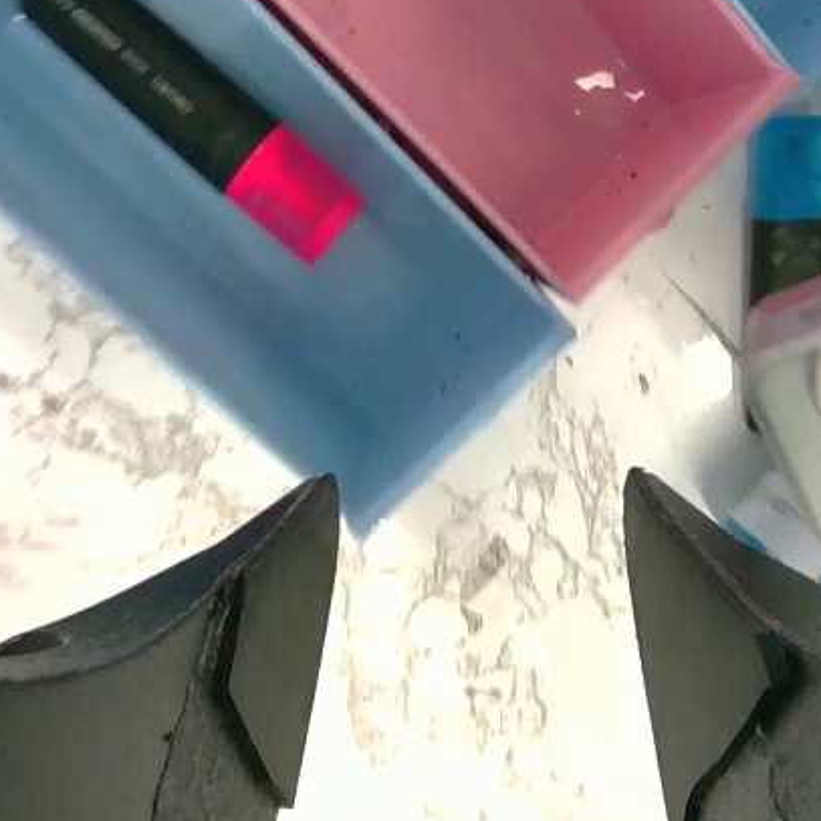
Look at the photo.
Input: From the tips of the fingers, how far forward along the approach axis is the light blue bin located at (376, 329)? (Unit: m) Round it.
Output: About 0.10 m.
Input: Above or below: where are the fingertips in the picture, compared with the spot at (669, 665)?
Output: Above.
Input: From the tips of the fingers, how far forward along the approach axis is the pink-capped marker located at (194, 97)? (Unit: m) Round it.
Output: About 0.12 m.
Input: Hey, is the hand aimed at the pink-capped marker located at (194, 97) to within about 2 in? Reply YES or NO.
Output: NO.
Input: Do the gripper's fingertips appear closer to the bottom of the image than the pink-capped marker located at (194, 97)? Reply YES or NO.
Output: YES.
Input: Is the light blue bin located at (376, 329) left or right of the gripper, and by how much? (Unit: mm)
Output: Left by 34 mm.
